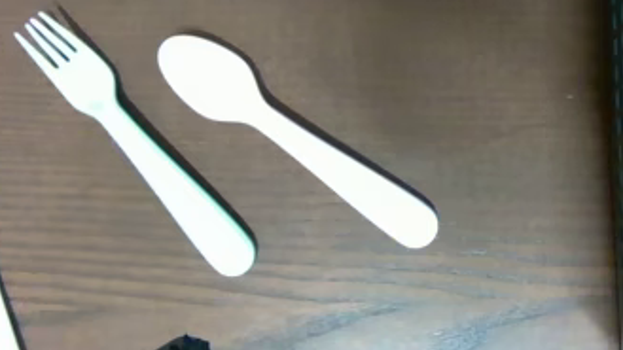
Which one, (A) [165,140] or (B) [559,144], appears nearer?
(B) [559,144]

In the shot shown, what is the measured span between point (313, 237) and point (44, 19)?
0.579ft

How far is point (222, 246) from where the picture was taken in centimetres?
31.4

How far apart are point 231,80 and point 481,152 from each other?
129mm

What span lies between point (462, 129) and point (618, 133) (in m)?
0.074

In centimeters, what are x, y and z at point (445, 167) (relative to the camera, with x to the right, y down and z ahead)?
(6.6, -0.4, 29.8)

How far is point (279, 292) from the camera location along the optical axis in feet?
1.020

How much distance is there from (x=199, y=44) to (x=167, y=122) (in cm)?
4.2

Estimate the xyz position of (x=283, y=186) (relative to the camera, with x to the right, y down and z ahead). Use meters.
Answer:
(-0.013, 0.005, 0.313)

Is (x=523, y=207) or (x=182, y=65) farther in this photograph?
(x=182, y=65)

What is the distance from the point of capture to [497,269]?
0.955 ft

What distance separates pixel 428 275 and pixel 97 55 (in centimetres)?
19.9

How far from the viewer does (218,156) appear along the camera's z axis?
320 mm

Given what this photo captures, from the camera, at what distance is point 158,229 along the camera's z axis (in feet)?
1.062

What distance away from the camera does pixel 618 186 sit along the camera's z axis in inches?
10.54

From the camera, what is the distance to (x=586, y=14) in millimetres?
287

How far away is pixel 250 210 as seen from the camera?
31.5 cm

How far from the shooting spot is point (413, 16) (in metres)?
0.304

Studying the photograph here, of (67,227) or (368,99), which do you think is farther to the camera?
(67,227)

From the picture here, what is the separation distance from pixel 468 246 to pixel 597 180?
72 mm

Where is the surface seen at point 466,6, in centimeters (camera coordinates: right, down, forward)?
(7.8, -8.5, 29.9)
